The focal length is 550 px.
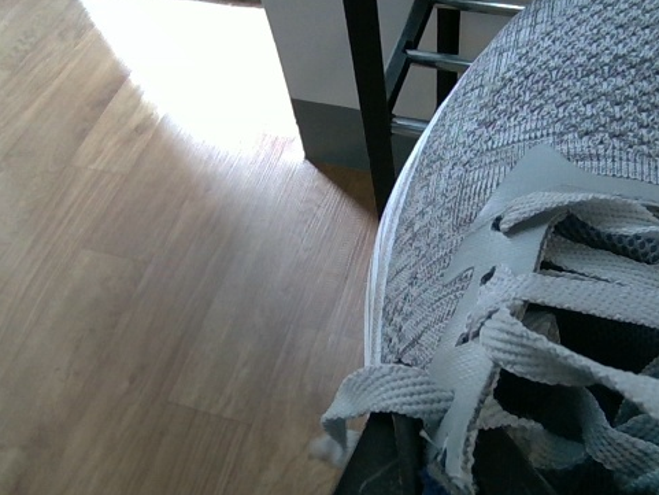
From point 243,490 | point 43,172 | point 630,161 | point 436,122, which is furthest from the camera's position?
point 43,172

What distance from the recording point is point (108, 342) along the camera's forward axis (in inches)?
28.62

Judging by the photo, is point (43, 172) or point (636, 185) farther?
point (43, 172)

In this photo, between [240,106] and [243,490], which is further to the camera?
[240,106]

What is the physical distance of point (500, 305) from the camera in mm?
81

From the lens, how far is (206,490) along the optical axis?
0.604 meters

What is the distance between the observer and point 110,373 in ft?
2.301

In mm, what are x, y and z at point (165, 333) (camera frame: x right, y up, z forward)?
(-211, -112, 719)

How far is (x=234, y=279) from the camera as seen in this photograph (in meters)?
0.751

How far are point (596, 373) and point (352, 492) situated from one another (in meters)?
0.036

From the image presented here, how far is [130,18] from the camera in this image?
1.122 m

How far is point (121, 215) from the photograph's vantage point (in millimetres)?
846

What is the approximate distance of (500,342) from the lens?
7.5 centimetres

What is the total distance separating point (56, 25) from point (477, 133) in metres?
1.240

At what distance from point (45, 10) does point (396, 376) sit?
52.83 inches

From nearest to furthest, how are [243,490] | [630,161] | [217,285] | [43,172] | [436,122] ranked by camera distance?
[630,161] < [436,122] < [243,490] < [217,285] < [43,172]

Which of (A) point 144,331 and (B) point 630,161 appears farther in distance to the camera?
(A) point 144,331

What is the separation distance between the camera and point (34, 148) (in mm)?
964

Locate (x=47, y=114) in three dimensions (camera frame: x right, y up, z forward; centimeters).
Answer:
(-50.0, 23.6, 101.1)

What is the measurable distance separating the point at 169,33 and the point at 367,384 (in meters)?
1.129

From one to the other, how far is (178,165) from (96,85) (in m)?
0.287

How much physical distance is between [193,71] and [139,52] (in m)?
0.135

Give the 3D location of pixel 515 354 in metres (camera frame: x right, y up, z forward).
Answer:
(0.026, -0.015, 0.074)
